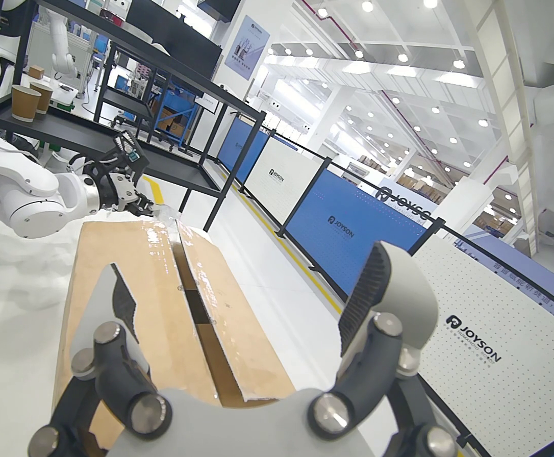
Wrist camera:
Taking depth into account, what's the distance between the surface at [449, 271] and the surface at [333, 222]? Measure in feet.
3.9 feet.
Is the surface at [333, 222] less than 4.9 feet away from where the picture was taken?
No.
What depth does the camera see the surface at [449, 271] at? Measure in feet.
6.6 feet.
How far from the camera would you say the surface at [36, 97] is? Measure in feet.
2.0 feet.
